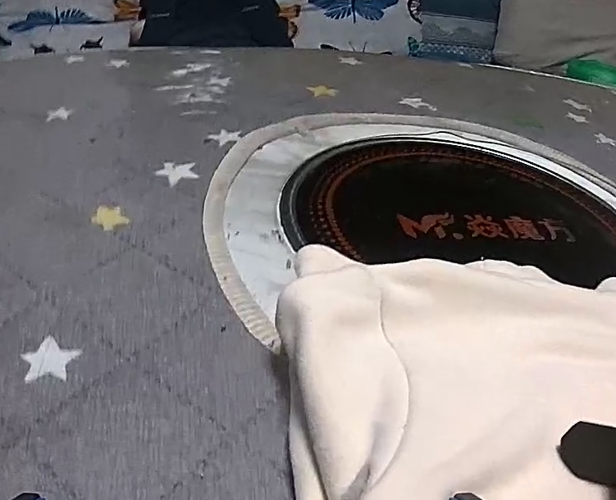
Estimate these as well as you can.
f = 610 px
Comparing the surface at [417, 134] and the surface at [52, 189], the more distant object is the surface at [417, 134].
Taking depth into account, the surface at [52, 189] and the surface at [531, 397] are 27 centimeters apart.
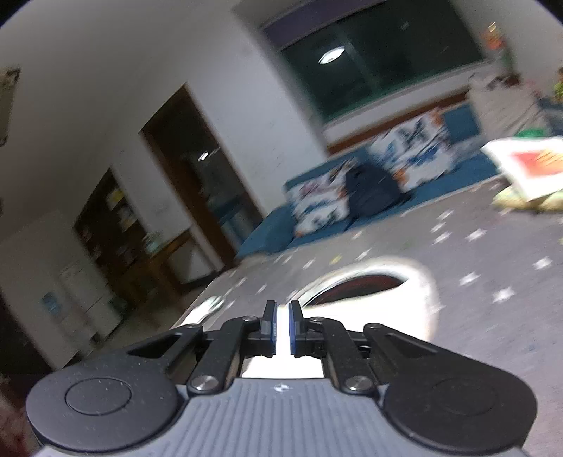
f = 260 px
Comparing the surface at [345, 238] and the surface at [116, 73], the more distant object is the surface at [116, 73].
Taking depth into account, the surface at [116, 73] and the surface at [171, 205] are 180 centimeters apart.
